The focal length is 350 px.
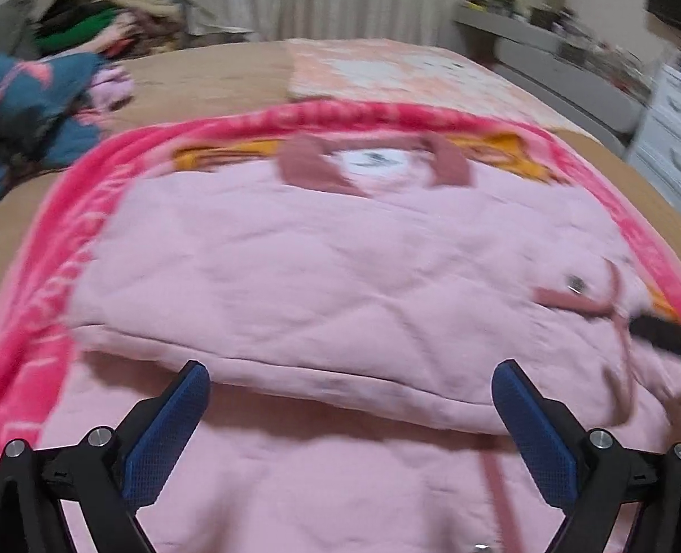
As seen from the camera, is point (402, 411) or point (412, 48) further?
point (412, 48)

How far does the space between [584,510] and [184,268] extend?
232 mm

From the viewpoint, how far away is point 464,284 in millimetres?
210

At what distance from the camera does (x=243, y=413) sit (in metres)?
0.195

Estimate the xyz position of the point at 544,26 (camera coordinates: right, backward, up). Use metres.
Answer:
(1.334, -1.540, 1.644)

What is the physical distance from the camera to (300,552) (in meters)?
0.136

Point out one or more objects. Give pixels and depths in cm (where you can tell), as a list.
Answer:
- tan-covered bed (214, 75): 84.3 cm
- pink quilted jacket (350, 272): 21.3 cm
- bright pink blanket (39, 306)

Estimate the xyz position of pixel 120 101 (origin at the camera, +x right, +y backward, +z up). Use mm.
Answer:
(-574, -685, 448)

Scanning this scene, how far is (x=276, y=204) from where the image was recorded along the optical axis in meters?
0.258

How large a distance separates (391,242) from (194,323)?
13.6cm

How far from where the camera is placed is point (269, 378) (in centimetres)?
17.1

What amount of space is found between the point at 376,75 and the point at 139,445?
967mm

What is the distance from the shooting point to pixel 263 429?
0.619 ft

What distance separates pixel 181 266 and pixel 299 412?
0.120 m

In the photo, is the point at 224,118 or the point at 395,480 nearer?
the point at 395,480

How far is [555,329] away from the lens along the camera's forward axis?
195 millimetres

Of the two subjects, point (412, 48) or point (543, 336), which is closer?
point (543, 336)

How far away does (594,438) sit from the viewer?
61mm
